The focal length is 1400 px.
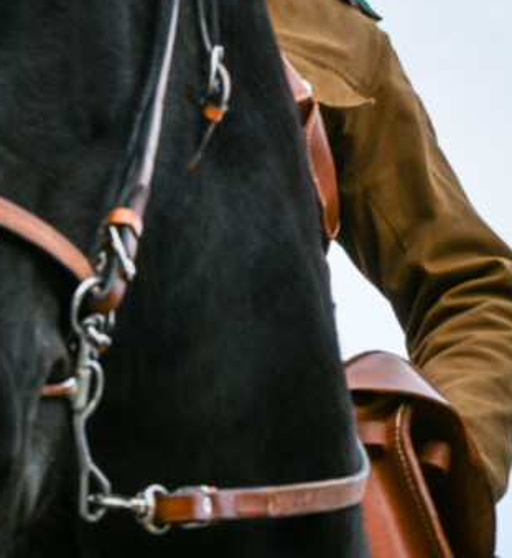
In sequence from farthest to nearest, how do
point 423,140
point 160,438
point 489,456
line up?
point 423,140 > point 489,456 > point 160,438

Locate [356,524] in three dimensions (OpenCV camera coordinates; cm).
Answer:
(14, 34, 199)

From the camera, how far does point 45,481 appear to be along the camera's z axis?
1581mm

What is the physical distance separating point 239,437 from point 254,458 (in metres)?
0.04

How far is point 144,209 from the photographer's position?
5.39 ft

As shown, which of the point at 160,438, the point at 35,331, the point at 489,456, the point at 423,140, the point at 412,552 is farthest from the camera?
the point at 423,140

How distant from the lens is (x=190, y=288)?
1.76 metres

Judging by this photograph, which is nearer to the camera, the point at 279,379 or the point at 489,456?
the point at 279,379

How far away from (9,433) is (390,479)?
1032 mm

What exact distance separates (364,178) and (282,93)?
113 cm

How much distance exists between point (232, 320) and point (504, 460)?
1014 mm

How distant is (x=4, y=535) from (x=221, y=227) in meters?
0.53

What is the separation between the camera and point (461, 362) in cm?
278

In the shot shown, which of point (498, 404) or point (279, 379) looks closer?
point (279, 379)

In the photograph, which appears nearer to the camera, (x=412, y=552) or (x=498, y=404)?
(x=412, y=552)

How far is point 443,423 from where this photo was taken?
7.75 ft

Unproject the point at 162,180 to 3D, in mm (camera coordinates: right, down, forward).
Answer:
(-115, -121, 1718)

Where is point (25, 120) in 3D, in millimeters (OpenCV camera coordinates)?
(-248, -170, 1495)

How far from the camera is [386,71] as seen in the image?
329cm

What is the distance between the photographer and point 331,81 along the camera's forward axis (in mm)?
3127

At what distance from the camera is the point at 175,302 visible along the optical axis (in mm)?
1741

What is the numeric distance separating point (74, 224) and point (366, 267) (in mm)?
1690

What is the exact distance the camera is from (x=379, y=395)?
2342 millimetres
